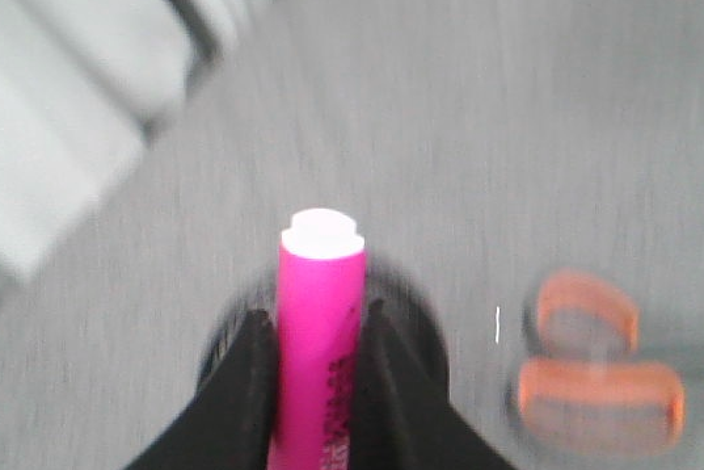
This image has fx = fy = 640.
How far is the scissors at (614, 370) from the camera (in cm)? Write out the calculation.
Physical size ~ 6.5 cm
Edge pixels: (573, 450), (639, 322)
Size in the image = sqrt((639 - 573)**2 + (450 - 322)**2) = 144 px
Depth = focal length * physical size / size in the image = 640 * 6.5 / 144 = 28.9 cm
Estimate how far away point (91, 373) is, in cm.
35.6
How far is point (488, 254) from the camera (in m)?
0.338
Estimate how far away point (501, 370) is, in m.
0.294
